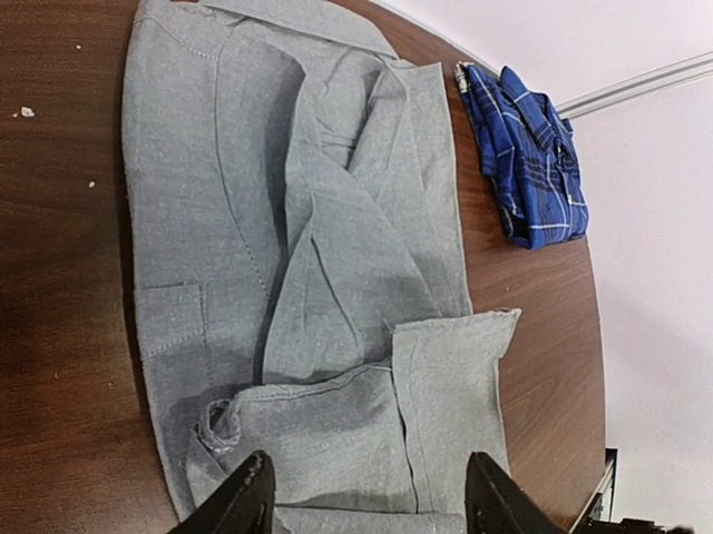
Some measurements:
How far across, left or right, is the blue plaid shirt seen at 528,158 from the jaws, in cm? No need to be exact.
17 cm right

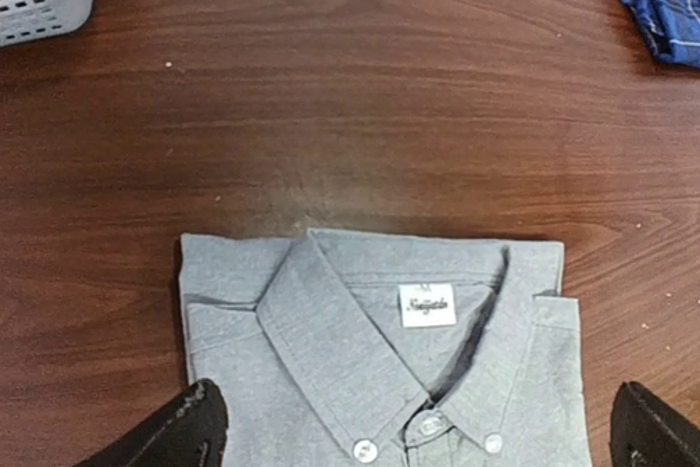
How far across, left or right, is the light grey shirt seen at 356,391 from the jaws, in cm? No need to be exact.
3 cm left

